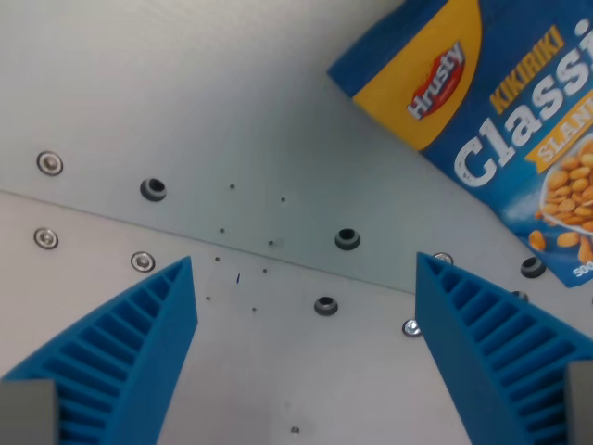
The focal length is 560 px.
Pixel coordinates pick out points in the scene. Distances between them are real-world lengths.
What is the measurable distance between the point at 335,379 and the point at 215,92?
0.815 feet

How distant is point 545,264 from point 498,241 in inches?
1.34

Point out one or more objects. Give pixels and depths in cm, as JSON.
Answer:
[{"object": "grey metal table", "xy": [185, 93], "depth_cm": 35.4}]

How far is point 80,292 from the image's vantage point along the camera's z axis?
1.403 ft

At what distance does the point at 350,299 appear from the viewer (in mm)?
425

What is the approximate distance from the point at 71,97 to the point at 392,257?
23.9 cm

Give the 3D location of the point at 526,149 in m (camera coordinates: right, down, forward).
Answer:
(0.135, -0.050, 0.334)

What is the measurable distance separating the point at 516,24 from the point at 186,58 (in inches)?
7.44

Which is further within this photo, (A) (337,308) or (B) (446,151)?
(A) (337,308)

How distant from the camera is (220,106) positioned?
357mm

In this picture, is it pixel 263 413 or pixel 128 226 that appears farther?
pixel 263 413

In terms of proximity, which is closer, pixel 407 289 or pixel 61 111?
pixel 61 111

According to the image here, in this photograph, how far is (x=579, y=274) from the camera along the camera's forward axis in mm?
386

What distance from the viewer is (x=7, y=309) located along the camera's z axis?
43.7 cm

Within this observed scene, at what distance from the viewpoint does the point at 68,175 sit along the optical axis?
1.256 feet

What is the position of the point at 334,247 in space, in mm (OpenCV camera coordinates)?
(26, 9, 404)

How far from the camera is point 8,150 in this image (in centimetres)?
37.6

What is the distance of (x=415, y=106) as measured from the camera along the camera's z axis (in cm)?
32.3
